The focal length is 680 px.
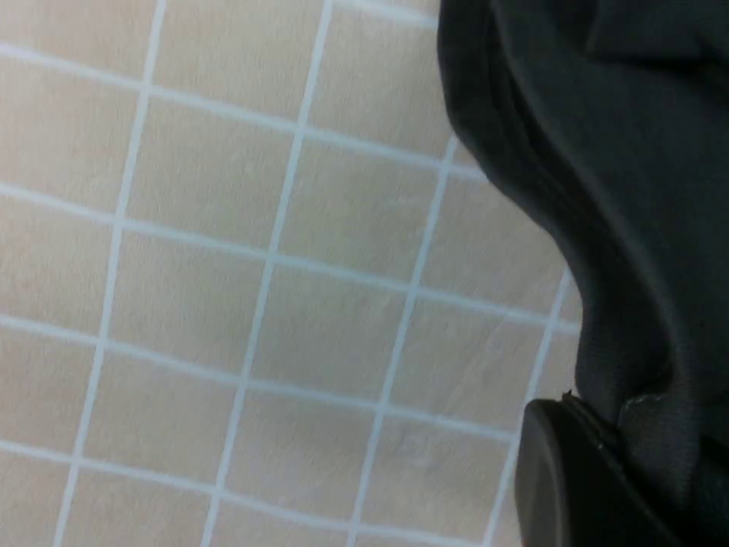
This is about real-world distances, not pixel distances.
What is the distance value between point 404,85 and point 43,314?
0.457 feet

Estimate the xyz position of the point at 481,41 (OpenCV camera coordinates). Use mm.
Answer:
(36, -72, 217)

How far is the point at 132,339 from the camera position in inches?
8.82

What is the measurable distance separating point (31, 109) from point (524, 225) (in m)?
0.164

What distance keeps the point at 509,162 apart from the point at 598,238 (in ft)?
0.116

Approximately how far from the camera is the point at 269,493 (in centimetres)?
23.6

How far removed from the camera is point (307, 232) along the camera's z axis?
0.227 m

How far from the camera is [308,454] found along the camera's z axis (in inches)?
9.29

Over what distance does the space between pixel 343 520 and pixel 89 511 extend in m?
0.087

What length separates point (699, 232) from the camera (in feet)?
0.697

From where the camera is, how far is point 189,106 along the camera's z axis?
21.7 cm

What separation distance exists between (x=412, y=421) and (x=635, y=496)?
14.9cm

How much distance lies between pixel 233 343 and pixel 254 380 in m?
0.015

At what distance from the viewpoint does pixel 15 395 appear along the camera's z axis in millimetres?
222

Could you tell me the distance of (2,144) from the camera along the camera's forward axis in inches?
8.32

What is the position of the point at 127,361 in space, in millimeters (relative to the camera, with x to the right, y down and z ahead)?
(-79, 29, 225)

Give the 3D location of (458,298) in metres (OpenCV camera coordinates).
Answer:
(0.032, 0.008, 0.236)

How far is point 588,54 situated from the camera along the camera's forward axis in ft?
0.690
